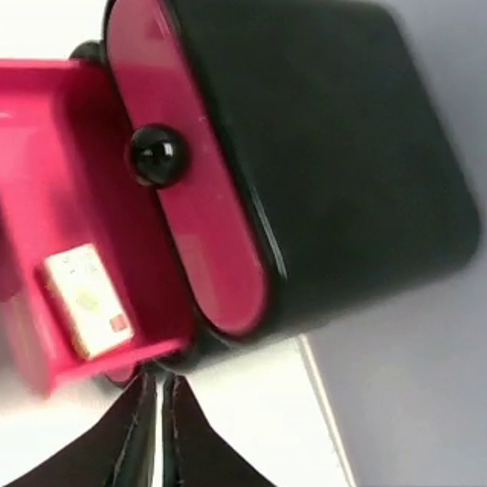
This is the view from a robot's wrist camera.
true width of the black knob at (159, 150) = 2.7 centimetres.
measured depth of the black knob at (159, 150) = 27.6 centimetres.
